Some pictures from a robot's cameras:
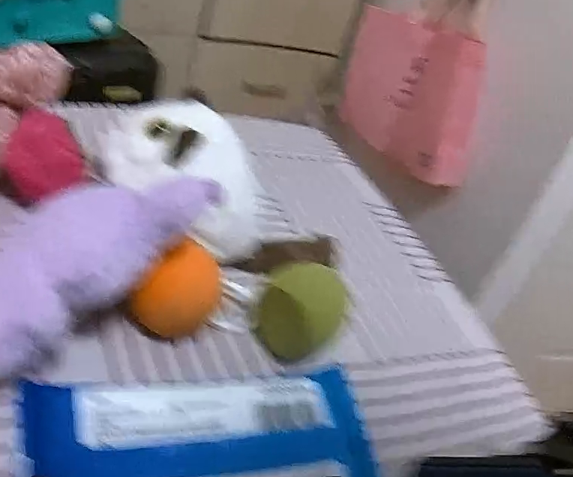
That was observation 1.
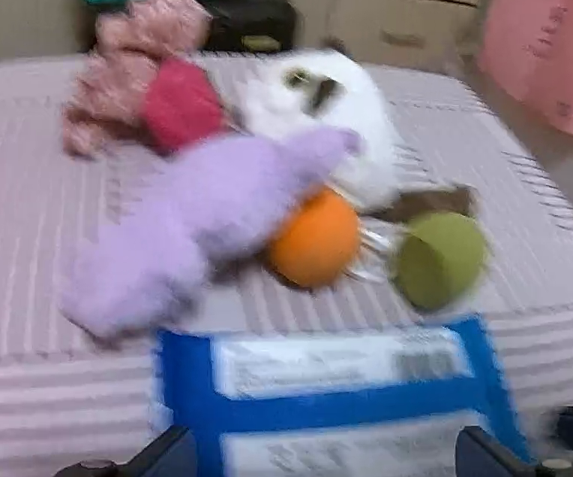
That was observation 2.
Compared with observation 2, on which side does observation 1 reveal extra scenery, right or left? right
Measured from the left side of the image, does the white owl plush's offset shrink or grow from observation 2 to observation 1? shrink
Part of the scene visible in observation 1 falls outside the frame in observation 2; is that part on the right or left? right
